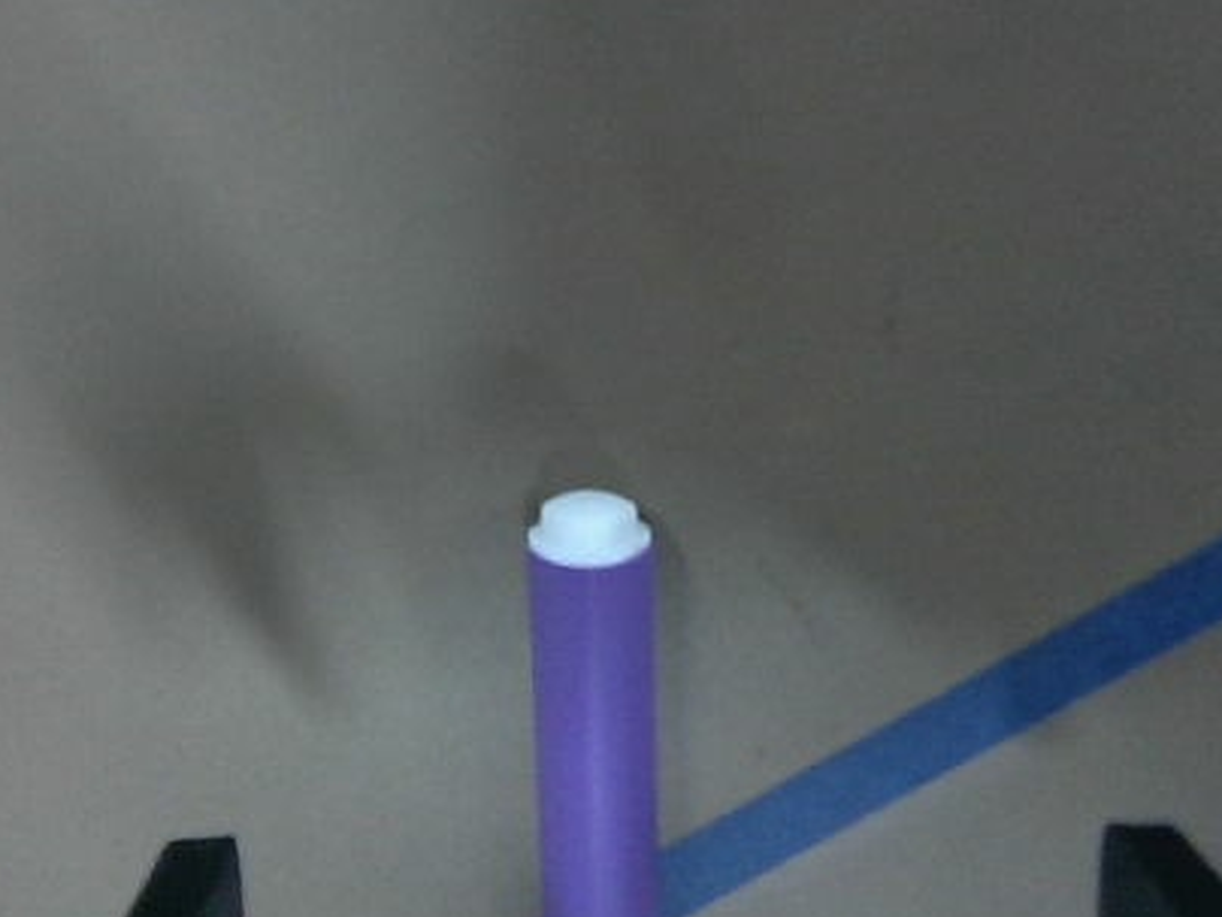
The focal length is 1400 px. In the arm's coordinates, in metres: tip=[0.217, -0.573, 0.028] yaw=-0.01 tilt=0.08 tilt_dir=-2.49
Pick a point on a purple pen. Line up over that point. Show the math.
Purple pen: at (594, 624)
Where the gripper would land: (660, 788)
Offset right in the picture ≈ -0.008 m
Offset up in the picture ≈ 0.023 m
Picture right, in the arm's axes = (cos(yaw), sin(yaw)) = (cos(-0.01), sin(-0.01)) = (1.000, -0.010)
Picture up, in the arm's axes = (-sin(yaw), cos(yaw)) = (0.010, 1.000)
Move = offset right × picture right + offset up × picture up = -0.008 × (1.000, -0.010) + 0.023 × (0.010, 1.000) = (-0.008, 0.023) m
Target = tip + move = (0.217, -0.573) + (-0.008, 0.023) = (0.209, -0.550) m
Length of the move = √((-0.008)² + 0.023²) = 0.024 m
Already lined up (within 0.02 m)? 0.024 ≥ 0.02, so no
